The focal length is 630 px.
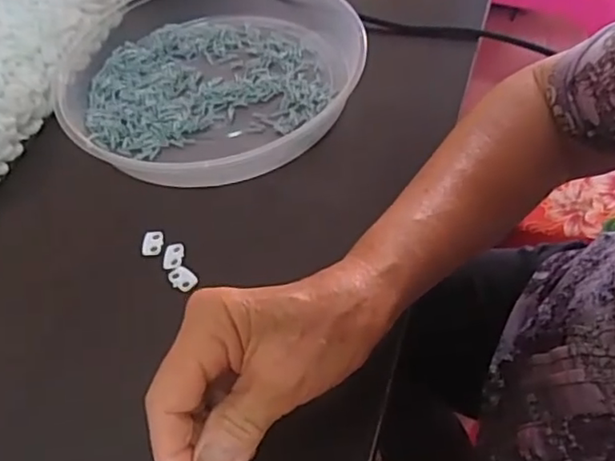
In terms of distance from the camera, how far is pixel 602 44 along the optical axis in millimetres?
331

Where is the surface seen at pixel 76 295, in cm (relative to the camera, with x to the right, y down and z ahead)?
(-14.6, 4.1, 39.8)

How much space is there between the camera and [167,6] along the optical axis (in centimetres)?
56.1

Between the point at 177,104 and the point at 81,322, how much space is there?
194 millimetres

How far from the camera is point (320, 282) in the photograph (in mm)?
274

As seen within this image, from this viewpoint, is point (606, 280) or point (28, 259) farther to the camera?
point (28, 259)

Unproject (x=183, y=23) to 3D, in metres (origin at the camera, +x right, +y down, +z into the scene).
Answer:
(-0.110, -0.184, 0.564)

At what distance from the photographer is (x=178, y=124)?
1.585 ft

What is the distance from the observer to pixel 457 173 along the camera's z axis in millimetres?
335

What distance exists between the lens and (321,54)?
52.1cm

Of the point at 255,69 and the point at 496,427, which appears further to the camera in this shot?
the point at 255,69

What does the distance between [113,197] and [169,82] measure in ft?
0.399

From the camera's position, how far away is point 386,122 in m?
0.470

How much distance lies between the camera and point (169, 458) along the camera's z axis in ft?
0.841

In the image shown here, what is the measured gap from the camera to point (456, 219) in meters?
0.316

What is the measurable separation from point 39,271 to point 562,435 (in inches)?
13.33

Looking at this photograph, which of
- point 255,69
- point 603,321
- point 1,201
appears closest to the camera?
point 603,321

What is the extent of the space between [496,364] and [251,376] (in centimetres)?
29.2

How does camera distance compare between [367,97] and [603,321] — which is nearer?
[603,321]

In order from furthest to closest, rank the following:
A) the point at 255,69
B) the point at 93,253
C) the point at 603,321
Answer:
the point at 255,69
the point at 93,253
the point at 603,321

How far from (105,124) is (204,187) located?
0.357ft

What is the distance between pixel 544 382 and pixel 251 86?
308 mm

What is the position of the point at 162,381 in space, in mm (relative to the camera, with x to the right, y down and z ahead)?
(-60, 62, 256)
